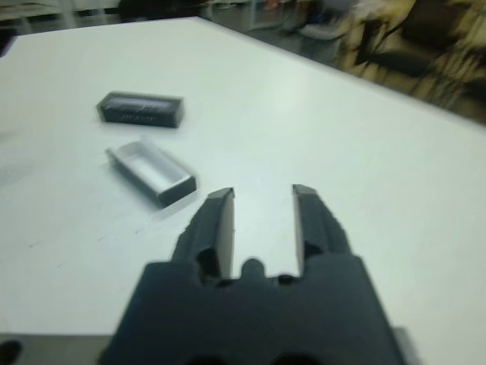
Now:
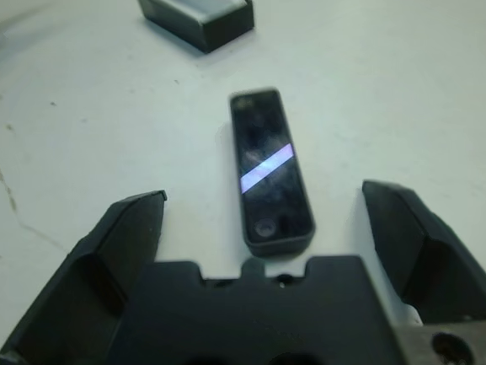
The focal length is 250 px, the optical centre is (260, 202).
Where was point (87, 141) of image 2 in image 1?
[61, 287]
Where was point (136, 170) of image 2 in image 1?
[103, 315]
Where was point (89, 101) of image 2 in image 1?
[63, 248]
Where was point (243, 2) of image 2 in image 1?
[189, 177]
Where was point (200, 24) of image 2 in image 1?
[157, 193]
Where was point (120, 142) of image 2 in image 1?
[90, 289]
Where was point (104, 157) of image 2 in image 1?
[76, 302]
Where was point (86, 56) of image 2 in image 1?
[58, 199]
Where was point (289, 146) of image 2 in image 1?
hidden
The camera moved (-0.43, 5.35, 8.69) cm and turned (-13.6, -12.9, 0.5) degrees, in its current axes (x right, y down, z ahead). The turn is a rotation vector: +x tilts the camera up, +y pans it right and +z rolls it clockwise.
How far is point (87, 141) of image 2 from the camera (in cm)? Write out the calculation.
Match in image 1: (61, 287)
Lens distortion: small
Corrected for the turn = (61, 287) rotated by (13.6, 12.9, -0.5) degrees = (147, 219)
Disparity in y = 219 − 141 = 78 px
Pixels from centre = 219 − 202 = 17 px
Depth = (focal length × move down − pixels from centre × move ahead) ÷ disparity = (250 × 5.35 − 17 × 8.69) ÷ 78 = (1337.5 − 147.73) ÷ 78 = 1189.77 ÷ 78 = 15.3 cm
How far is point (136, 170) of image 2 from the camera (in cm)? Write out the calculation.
Match in image 1: (103, 315)
Lens distortion: small
Corrected for the turn = (103, 315) rotated by (13.6, 12.9, -0.5) degrees = (181, 243)
Disparity in y = 243 − 170 = 73 px
Pixels from centre = 243 − 202 = 41 px
Depth = (focal length × move down − pixels from centre × move ahead) ÷ disparity = (250 × 5.35 − 41 × 8.69) ÷ 73 = (1337.5 − 356.29) ÷ 73 = 981.21 ÷ 73 = 13.4 cm
